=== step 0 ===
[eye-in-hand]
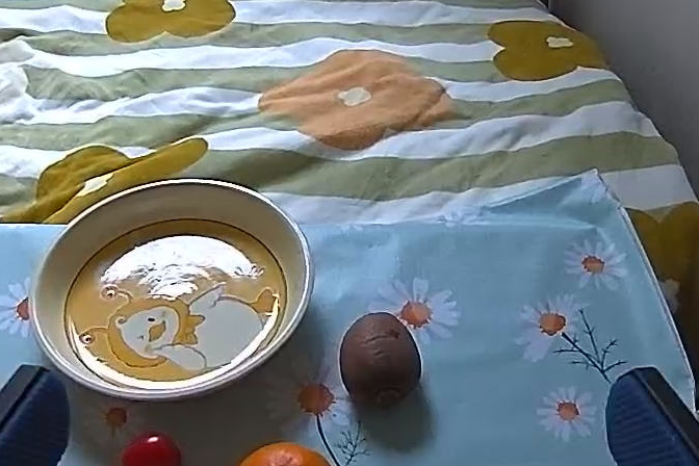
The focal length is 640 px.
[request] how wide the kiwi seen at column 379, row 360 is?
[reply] 52 millimetres
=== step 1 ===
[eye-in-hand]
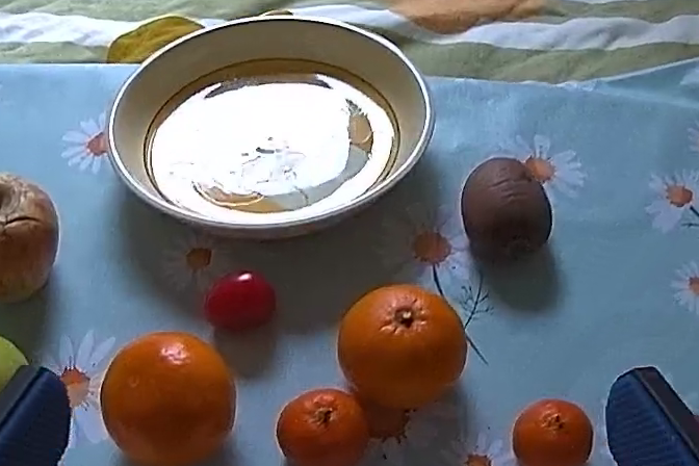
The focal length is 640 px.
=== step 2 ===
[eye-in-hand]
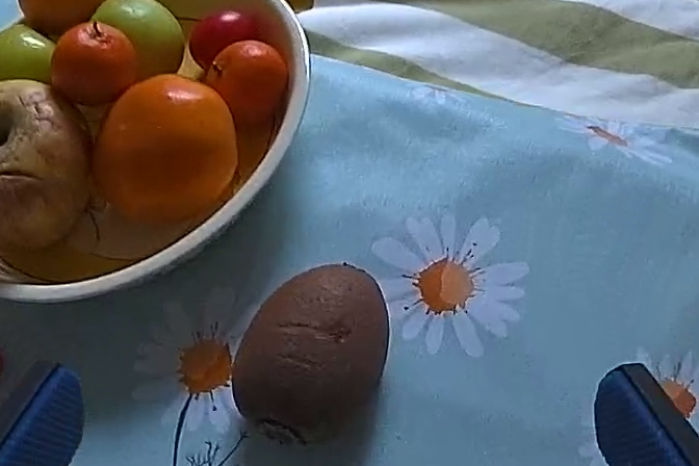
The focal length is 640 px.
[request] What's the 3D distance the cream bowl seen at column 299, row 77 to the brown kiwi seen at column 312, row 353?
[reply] 119 millimetres
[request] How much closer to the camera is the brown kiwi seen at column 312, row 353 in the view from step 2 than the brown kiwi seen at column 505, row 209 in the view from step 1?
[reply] 129 millimetres
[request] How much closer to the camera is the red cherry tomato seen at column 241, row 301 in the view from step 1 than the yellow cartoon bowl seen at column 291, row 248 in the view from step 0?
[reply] 154 millimetres
